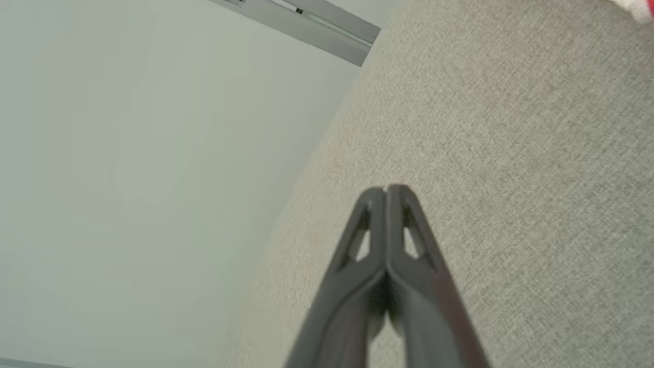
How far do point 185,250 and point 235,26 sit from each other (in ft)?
1.598

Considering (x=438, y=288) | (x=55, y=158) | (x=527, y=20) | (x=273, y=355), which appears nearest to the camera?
(x=438, y=288)

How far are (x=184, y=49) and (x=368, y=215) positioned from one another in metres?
0.723

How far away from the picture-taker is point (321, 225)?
404 mm

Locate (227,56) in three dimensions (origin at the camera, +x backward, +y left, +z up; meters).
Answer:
(-0.757, 0.160, 0.205)

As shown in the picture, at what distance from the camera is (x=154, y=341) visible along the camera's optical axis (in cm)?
114.7

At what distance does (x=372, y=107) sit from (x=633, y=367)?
0.931 feet

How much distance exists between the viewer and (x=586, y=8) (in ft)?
0.636

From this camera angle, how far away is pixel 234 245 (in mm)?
997

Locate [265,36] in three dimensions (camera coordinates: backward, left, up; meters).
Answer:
(-0.741, 0.097, 0.235)

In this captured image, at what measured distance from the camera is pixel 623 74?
0.548 ft

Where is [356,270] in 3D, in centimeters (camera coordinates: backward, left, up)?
(-8.1, -0.5, -1.5)

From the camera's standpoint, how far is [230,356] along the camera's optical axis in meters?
0.554

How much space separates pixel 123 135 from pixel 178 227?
220 millimetres

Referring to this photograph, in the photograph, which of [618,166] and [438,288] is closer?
[438,288]

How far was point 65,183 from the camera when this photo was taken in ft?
2.852

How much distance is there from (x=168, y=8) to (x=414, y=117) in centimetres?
54.4

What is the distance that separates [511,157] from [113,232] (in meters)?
0.896

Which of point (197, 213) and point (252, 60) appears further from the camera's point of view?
point (197, 213)

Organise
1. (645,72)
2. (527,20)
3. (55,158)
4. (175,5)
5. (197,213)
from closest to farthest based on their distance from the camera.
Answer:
(645,72)
(527,20)
(175,5)
(55,158)
(197,213)

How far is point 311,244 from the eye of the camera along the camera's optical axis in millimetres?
411

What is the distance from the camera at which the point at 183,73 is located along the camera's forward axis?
770 millimetres
